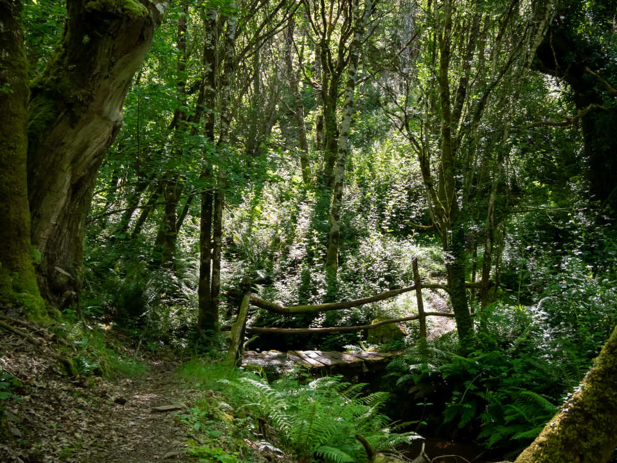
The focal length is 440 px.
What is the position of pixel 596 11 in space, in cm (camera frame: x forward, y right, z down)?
(1108, 757, -577)

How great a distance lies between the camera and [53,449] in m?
3.21

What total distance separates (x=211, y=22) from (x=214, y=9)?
355 millimetres

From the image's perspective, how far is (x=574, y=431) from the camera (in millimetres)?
3076

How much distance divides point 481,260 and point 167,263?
8.87 meters

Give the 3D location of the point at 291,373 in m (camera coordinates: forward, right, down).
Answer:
(7.35, -0.27, 2.35)

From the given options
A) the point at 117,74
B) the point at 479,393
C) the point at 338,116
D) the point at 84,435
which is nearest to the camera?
the point at 84,435

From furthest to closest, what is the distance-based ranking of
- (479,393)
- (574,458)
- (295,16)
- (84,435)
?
(295,16), (479,393), (84,435), (574,458)

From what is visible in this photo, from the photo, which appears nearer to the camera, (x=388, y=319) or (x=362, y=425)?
(x=362, y=425)

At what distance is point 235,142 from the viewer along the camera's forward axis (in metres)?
15.4

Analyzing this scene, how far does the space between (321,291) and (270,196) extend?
5.96 meters

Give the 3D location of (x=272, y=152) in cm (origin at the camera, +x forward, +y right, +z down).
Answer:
(877, -70, -154)

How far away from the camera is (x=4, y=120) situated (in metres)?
4.82

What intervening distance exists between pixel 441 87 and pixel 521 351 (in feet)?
16.7

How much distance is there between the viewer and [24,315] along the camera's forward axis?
187 inches

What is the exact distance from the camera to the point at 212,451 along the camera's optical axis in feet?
11.8

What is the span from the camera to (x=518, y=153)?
477 inches

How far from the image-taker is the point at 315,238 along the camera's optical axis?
1428 centimetres

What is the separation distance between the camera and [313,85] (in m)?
17.5

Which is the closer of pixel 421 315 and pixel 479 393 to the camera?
pixel 479 393

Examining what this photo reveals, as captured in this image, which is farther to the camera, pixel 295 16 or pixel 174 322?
pixel 295 16

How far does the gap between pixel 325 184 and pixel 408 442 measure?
11619 mm

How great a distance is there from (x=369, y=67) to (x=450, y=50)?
30.6 ft
